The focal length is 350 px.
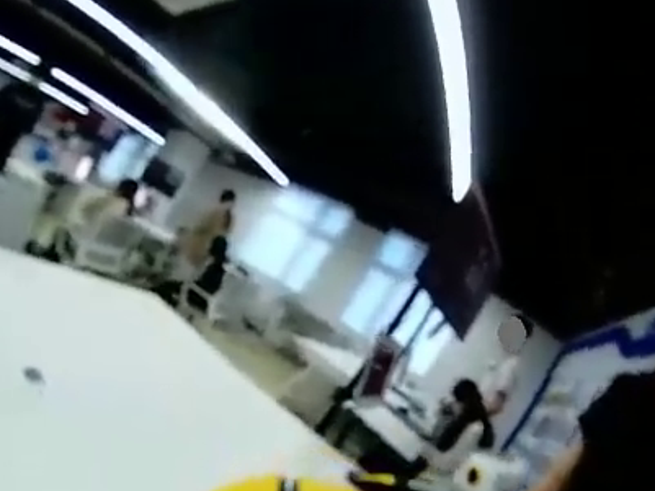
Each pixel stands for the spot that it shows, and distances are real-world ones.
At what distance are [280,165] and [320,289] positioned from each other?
6.908ft

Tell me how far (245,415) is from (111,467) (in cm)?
43.3

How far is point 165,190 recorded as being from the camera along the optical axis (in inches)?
134.24

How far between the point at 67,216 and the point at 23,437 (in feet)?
9.456

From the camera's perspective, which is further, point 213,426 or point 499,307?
point 499,307

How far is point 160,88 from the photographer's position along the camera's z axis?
4.309 m

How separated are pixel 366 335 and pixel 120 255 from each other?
122.99 inches

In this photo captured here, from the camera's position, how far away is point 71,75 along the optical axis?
3.579 m

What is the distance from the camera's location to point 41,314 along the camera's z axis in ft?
1.703

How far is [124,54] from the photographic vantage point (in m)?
3.585

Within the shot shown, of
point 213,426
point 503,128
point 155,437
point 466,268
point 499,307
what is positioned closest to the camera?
point 155,437

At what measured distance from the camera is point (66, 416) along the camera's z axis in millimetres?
328

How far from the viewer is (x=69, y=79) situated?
11.730 ft

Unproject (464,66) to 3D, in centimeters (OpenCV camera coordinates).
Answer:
(74.5, -99.5, 156.1)

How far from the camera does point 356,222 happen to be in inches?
194.52

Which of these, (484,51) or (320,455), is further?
(484,51)

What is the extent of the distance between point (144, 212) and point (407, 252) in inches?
131.03

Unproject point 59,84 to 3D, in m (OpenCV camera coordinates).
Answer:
(-3.746, -2.695, 3.514)

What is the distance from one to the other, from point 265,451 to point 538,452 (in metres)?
2.863

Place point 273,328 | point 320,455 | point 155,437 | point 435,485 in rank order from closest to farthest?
point 435,485 → point 155,437 → point 320,455 → point 273,328

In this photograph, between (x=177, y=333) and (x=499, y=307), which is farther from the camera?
(x=499, y=307)

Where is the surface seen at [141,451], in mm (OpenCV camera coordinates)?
(-268, 289, 375)

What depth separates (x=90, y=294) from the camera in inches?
31.10
